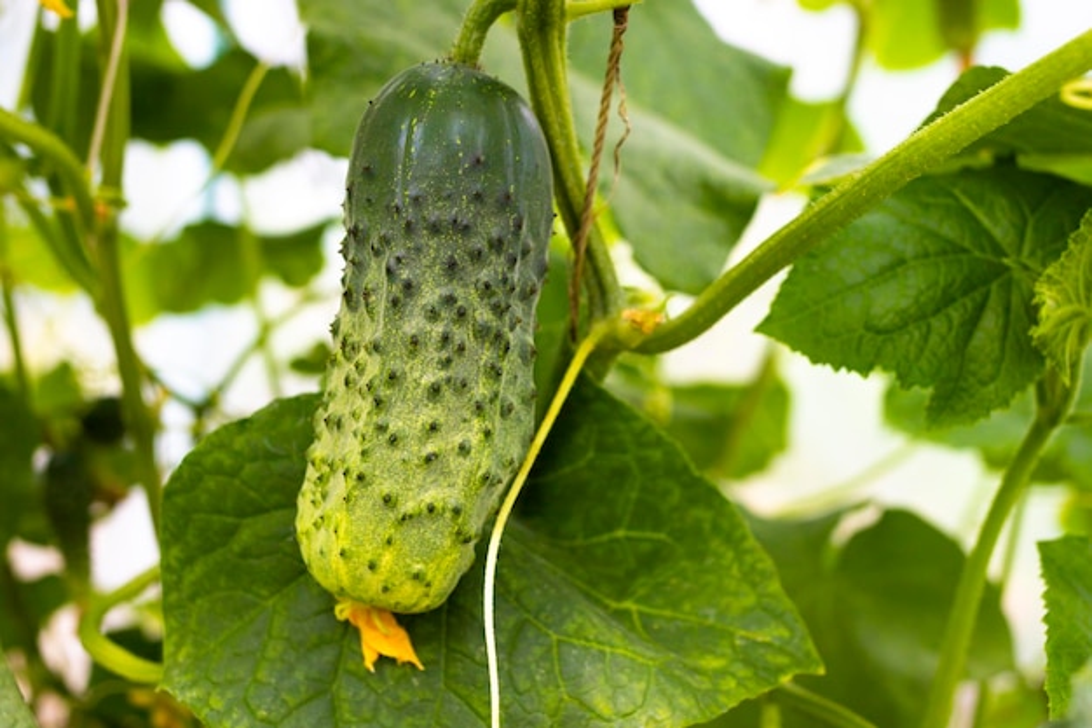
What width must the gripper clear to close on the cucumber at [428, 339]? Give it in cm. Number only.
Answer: 4.0
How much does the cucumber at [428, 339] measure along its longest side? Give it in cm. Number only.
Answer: 10.8
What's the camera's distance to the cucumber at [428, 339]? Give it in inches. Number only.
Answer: 14.8
